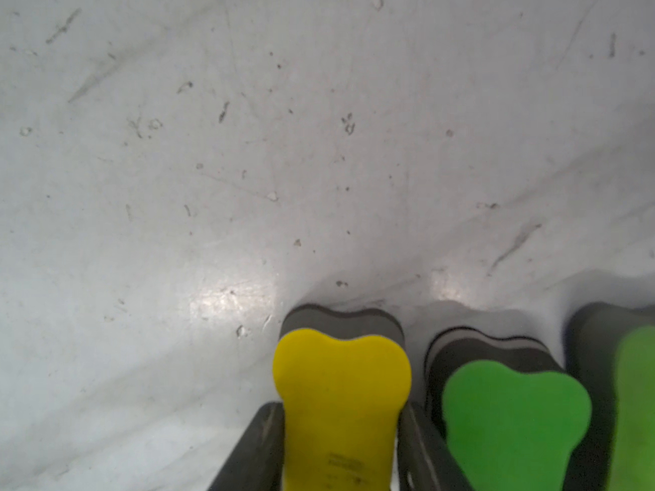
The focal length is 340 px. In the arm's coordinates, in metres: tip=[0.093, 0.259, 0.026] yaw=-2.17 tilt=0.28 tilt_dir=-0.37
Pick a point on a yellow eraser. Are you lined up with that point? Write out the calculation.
Yellow eraser: pixel (340, 381)
Where the gripper would land: (342, 422)
Error right in the image: about 0.000 m
Error up in the image: about 0.016 m
Image right, in the arm's axes = (cos(yaw), sin(yaw)) = (cos(-2.17), sin(-2.17)) = (-0.564, -0.826)
Image up, in the arm's axes = (-sin(yaw), cos(yaw)) = (0.826, -0.564)
Move = error right * image right + error up * image up = 0.000 * (-0.564, -0.826) + 0.016 * (0.826, -0.564) = (0.013, -0.009) m
Target = tip + move = (0.093, 0.259) + (0.013, -0.009) = (0.106, 0.250) m
Distance to move = sqrt(0.013^2 + (-0.009)^2) = 0.016 m
Lined up (within 0.02 m)? 0.016 < 0.02, so yes
